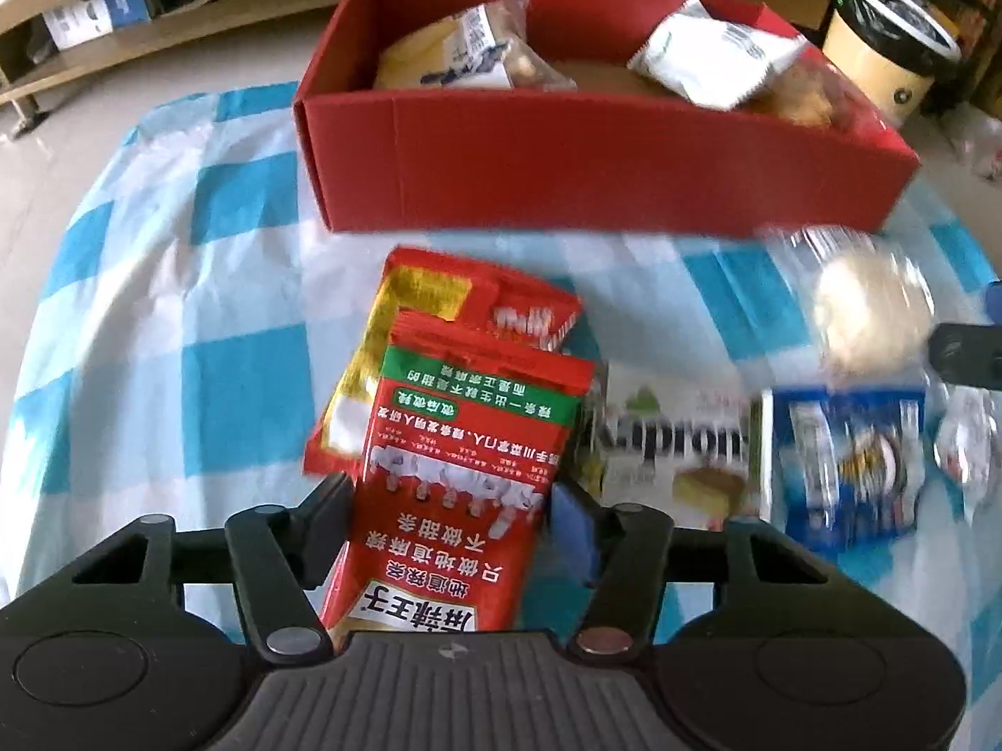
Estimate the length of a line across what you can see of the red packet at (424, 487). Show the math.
Physical span ≈ 5.1 cm
Edges: (355, 471), (542, 516)
Span in pixels = √((542 − 355)² + (516 − 471)²) = 192 px
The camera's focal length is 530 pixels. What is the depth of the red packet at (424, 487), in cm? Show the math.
Distance from the camera = focal length × physical span ÷ span in pixels = 530 × 5.1 ÷ 192 = 14.1 cm
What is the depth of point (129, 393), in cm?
18.4
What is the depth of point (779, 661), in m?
0.049
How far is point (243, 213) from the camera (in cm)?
22.7
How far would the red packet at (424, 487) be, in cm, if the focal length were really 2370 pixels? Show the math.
Distance from the camera = focal length × physical span ÷ span in pixels = 2370 × 5.1 ÷ 192 = 63.0 cm
